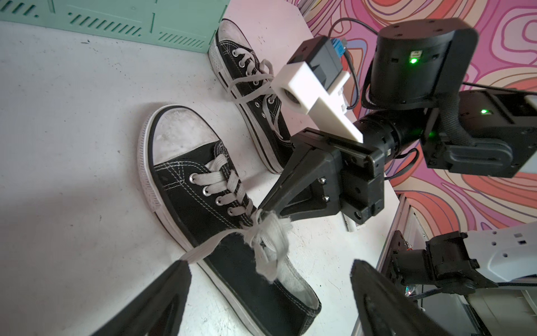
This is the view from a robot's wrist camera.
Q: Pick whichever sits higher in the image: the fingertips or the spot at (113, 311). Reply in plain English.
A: In the image, the fingertips appear higher than the spot at (113, 311).
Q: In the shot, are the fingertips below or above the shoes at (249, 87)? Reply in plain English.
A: The fingertips appear below the shoes at (249, 87) in the shot.
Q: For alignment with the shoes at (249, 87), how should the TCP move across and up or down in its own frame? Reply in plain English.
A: Move 2.9cm to the left and 5.8cm up.
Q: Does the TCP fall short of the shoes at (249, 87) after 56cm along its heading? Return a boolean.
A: false
